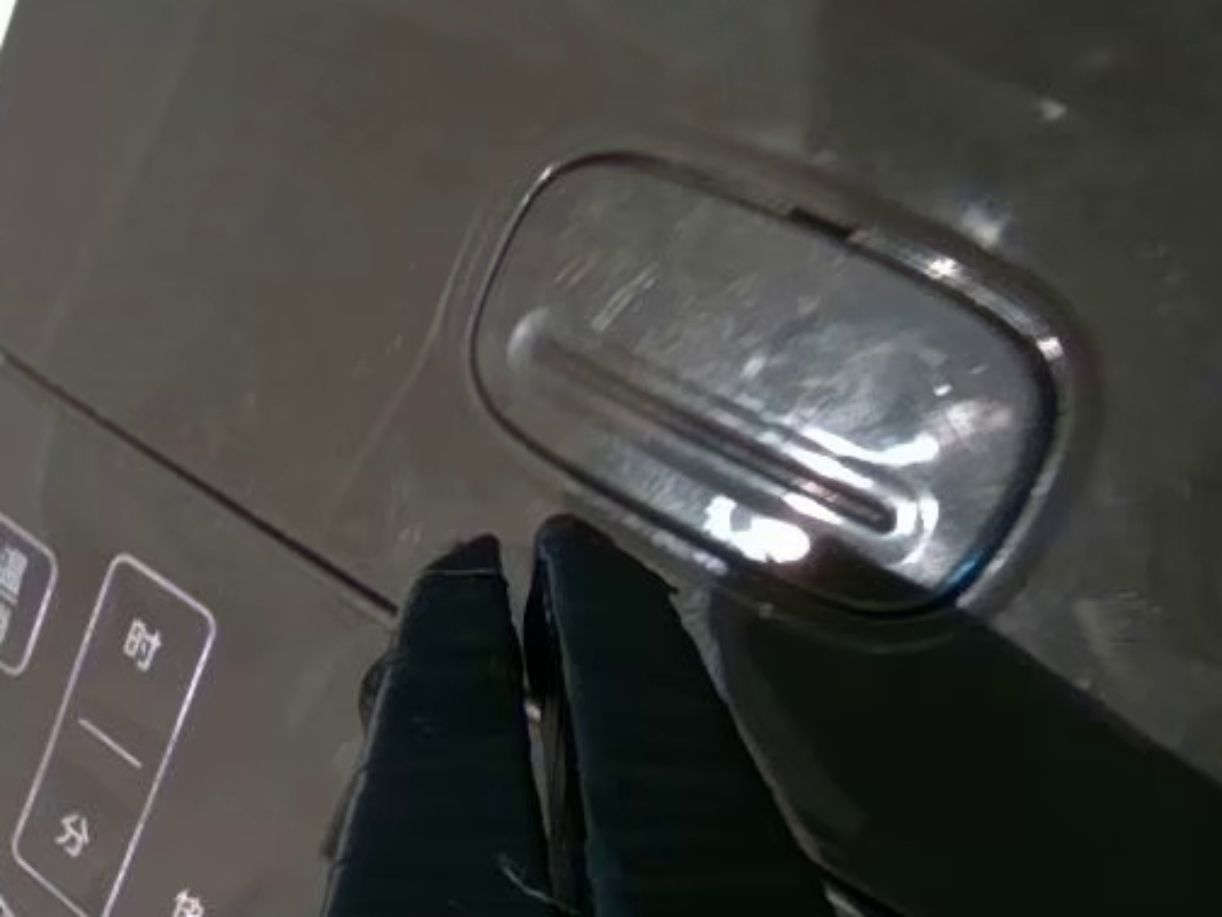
Determine the physical width of the oval latch button. Answer in inches.
1.2 inches
Estimate depth: the oval latch button. Answer in inches.
5.7 inches
